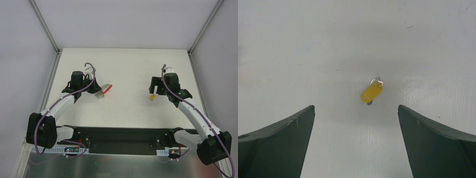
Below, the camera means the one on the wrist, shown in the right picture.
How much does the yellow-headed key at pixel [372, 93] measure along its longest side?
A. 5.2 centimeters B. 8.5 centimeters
A. 5.2 centimeters
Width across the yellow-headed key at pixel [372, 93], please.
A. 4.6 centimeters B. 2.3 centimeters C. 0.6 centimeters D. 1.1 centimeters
B. 2.3 centimeters
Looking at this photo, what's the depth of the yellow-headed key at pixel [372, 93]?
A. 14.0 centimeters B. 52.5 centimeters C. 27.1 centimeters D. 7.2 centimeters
C. 27.1 centimeters
